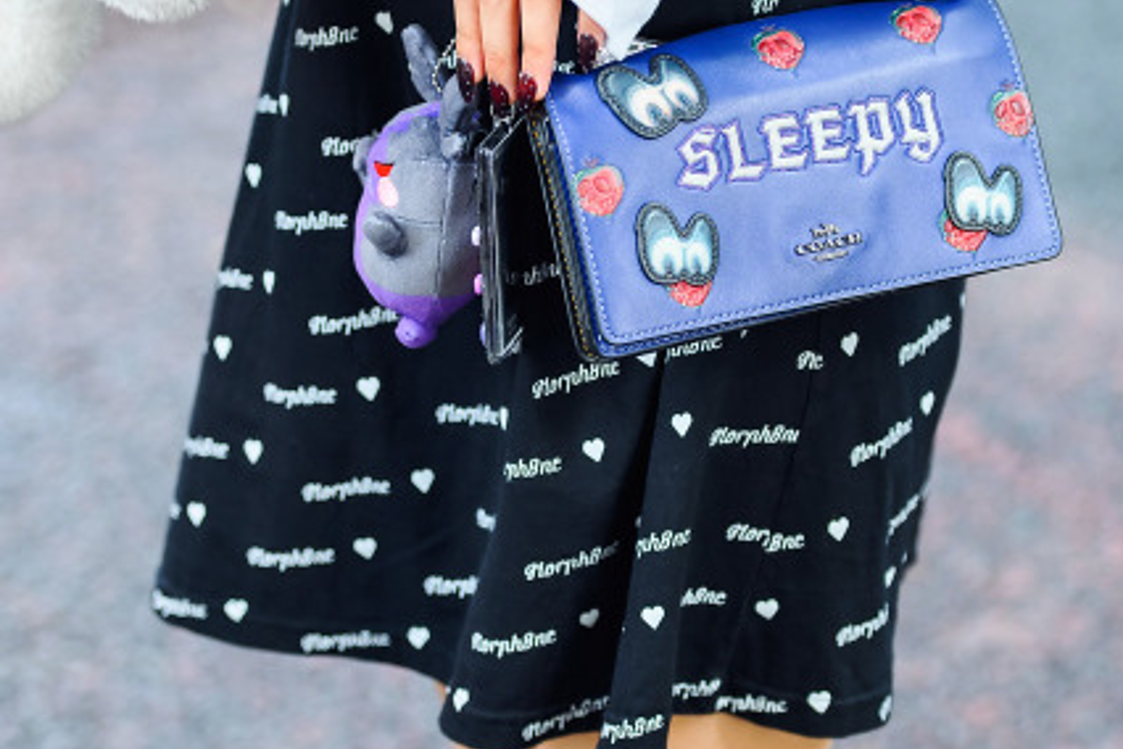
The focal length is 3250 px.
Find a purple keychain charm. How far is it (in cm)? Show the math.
Location: (420, 204)
Edge pixels: (415, 346), (425, 32)
Size in pixels = √((425 - 415)² + (346 - 32)²) = 314 px
True size ≈ 12.7 cm
Depth = focal length × true size / size in pixels = 3250 × 12.7 / 314 = 131.4 cm
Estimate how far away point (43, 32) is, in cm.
141.6
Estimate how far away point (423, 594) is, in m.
1.483
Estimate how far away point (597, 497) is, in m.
1.339
